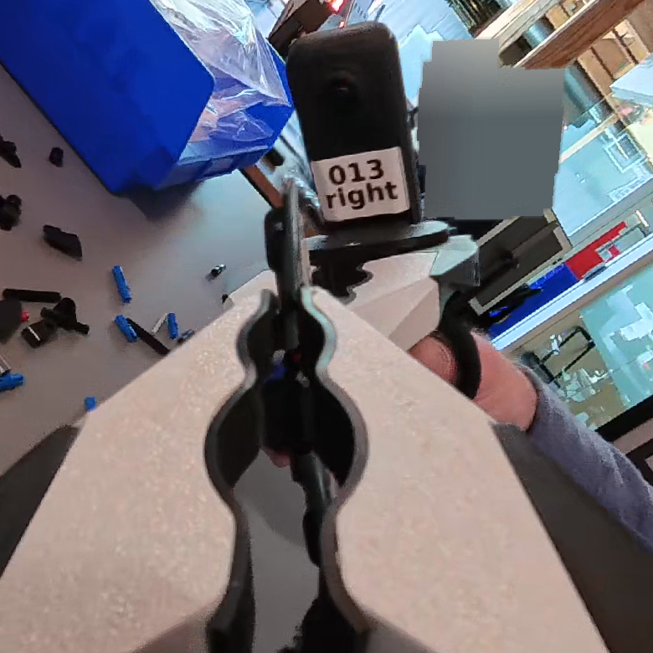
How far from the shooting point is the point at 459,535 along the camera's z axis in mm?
77

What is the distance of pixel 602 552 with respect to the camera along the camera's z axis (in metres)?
0.076

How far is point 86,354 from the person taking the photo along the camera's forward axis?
1.037 ft

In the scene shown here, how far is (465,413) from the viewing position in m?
0.098

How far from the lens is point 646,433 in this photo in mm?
916

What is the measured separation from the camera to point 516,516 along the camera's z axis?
8.0 centimetres
